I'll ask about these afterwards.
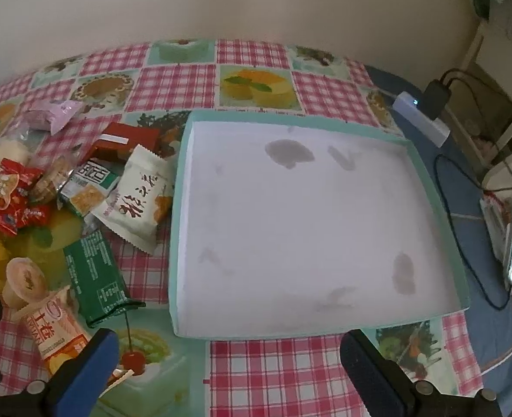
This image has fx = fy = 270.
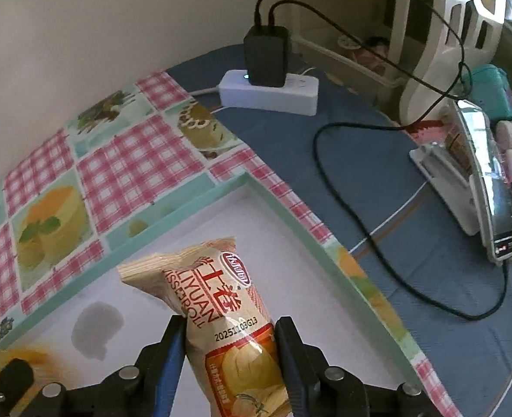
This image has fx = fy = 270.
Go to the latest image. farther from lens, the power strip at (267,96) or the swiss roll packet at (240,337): power strip
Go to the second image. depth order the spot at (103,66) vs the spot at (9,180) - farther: spot at (103,66)
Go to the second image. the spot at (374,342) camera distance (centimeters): 15
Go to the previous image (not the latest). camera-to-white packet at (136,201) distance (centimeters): 20
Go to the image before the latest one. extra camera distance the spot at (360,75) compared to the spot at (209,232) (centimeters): 21
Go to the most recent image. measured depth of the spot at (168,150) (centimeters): 26
